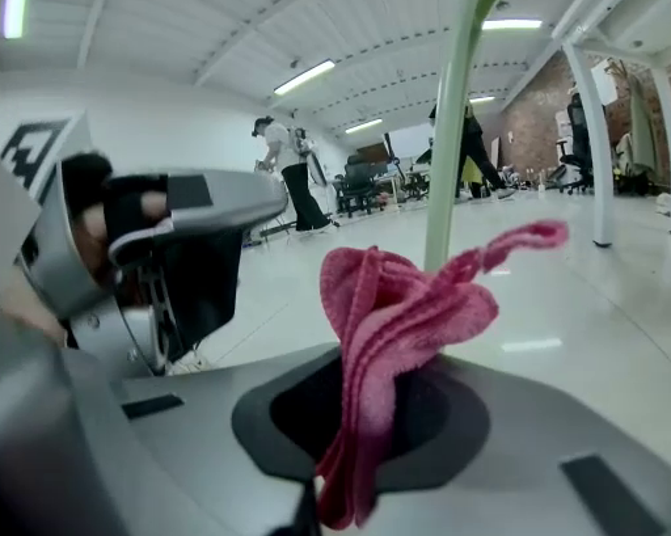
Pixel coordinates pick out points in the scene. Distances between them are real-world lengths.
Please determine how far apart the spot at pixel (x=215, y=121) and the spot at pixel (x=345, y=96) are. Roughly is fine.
The distance is about 3.0 m.
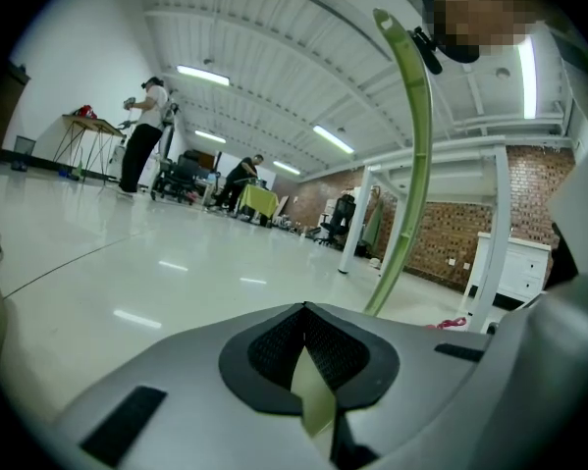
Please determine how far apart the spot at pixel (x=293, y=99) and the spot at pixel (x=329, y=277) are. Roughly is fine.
The distance is about 3.7 m.
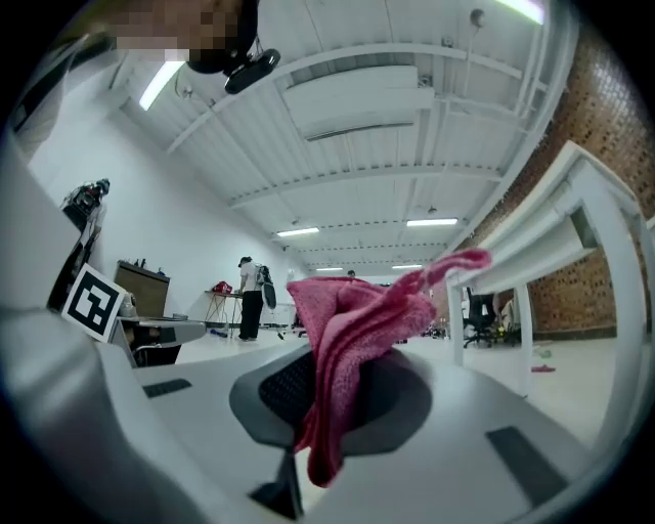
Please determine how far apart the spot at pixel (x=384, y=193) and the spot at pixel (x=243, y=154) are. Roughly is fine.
The distance is about 2.7 m.
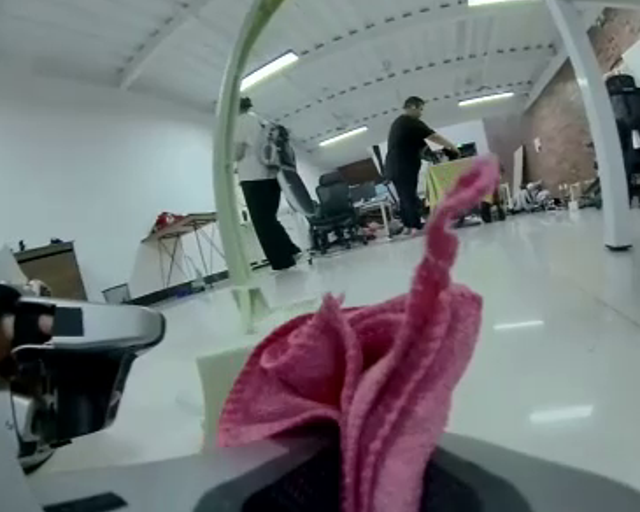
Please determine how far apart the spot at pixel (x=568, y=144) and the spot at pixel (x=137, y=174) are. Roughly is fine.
The distance is about 6.4 m.
